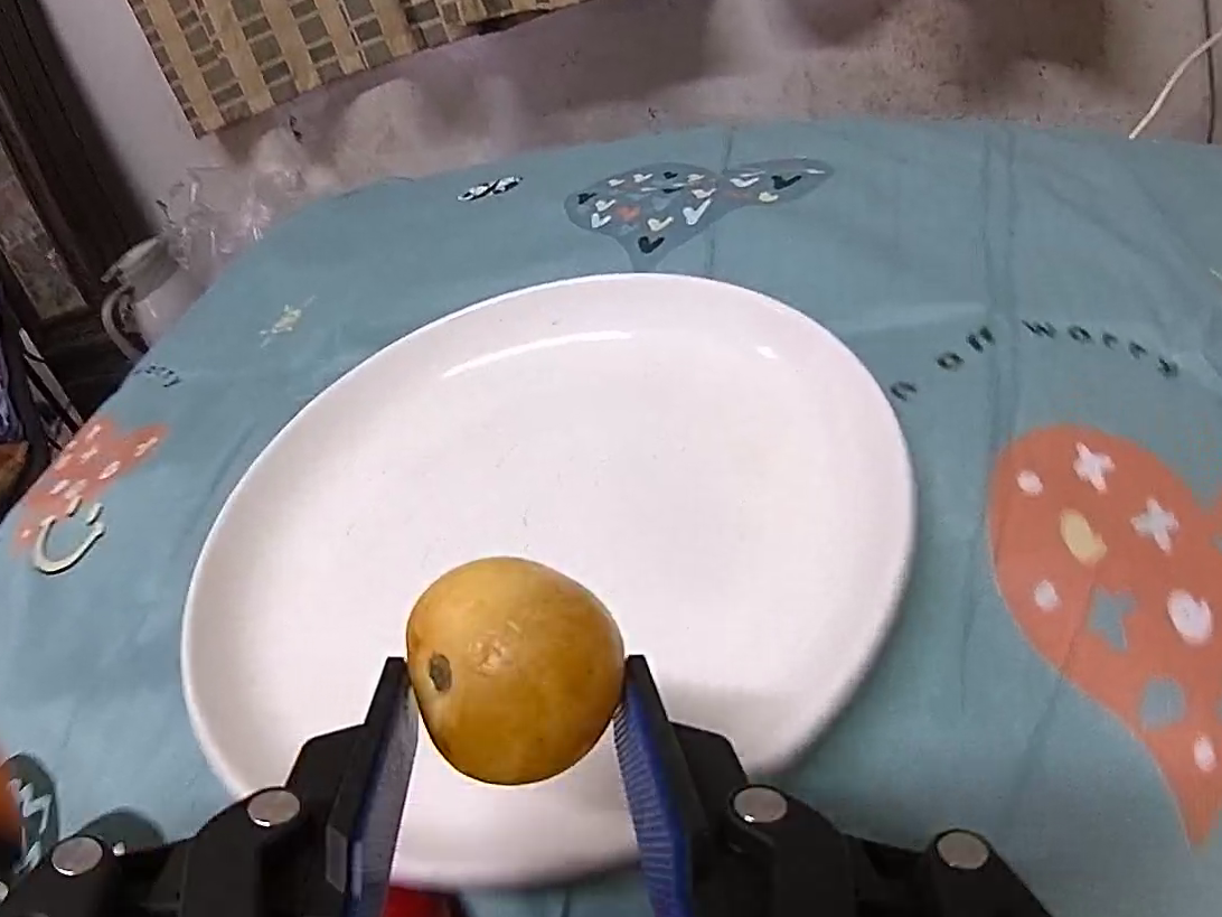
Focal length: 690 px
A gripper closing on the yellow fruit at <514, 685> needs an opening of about 35 mm.
